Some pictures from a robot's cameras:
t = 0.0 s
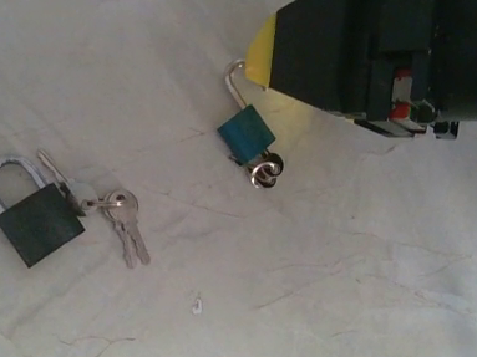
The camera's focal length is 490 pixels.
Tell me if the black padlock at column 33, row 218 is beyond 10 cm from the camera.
Yes.
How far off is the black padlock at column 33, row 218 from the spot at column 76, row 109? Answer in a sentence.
I get 6.1 cm.
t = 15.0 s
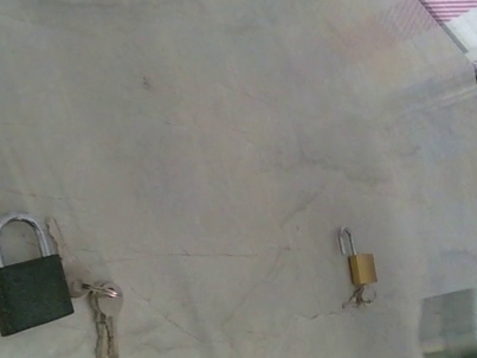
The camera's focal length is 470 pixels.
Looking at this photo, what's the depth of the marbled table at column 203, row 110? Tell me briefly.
Looks like 31.0 cm.
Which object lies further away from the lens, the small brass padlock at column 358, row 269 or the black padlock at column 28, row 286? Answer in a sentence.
The small brass padlock is the farther one.
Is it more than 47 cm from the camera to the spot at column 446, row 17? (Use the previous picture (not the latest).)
No.
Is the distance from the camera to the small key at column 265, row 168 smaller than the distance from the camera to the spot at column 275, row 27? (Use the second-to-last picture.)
No.
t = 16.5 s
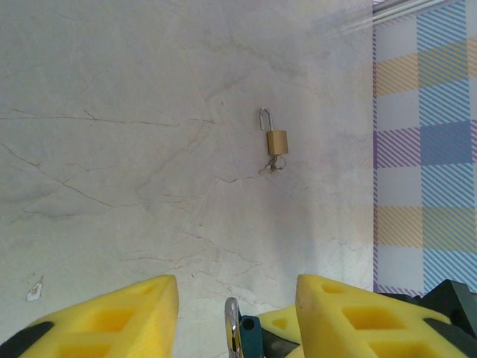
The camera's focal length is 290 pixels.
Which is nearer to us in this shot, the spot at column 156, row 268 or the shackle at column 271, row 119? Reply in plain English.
The spot at column 156, row 268, by the look of it.
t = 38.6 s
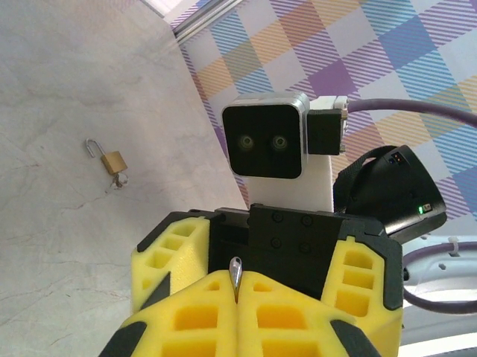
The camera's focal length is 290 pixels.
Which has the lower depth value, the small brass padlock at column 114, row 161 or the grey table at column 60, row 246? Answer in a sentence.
Pretty sure it's the grey table.
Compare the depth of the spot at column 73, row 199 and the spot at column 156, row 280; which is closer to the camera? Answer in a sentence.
The spot at column 156, row 280 sits closer.
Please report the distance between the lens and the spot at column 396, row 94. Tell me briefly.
Roughly 65.6 cm from the viewpoint.
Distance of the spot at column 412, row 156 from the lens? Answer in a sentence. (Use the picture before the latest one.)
That's 63.7 cm.
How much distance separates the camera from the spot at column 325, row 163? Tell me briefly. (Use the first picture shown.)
Close to 30.0 cm.
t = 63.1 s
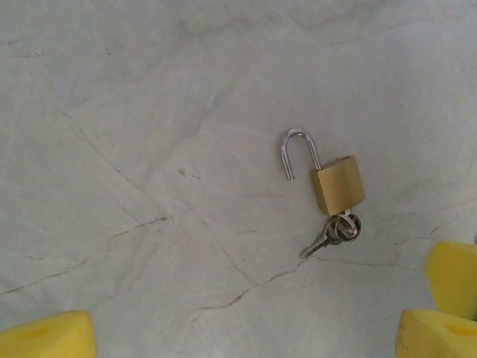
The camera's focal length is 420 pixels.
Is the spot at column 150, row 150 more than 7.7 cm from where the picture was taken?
Yes.
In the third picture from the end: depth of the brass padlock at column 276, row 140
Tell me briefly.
Somewhere near 29.7 cm.
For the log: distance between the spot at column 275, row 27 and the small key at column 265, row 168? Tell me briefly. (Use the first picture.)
7.5 cm or so.
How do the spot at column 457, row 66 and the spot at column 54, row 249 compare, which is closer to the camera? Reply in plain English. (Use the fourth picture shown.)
The spot at column 54, row 249, by the look of it.
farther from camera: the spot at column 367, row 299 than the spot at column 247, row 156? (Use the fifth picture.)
Yes.
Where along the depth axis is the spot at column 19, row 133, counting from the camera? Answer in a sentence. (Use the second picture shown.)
It's 21.1 cm away.
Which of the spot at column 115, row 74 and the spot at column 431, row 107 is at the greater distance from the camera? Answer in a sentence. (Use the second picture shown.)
The spot at column 431, row 107 is the farther one.
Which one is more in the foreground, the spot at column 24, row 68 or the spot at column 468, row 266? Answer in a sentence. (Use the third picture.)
The spot at column 24, row 68 is nearer.
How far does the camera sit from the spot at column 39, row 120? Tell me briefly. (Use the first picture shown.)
Roughly 23.2 cm from the viewpoint.
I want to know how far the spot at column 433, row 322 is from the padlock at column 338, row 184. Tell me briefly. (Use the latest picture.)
Straight line: 13.2 cm.
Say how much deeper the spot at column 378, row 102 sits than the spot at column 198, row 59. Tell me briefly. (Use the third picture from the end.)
Close to 47.1 cm.
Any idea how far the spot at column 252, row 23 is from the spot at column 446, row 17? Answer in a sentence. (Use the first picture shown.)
That's roughly 11.6 cm.
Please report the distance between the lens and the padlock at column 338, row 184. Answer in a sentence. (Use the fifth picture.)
It's roughly 20.9 cm from the lens.
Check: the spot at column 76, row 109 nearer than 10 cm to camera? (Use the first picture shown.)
No.
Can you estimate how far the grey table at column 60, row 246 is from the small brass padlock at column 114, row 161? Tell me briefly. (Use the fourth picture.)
approx 12.2 cm
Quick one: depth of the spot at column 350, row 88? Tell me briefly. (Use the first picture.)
Close to 21.7 cm.
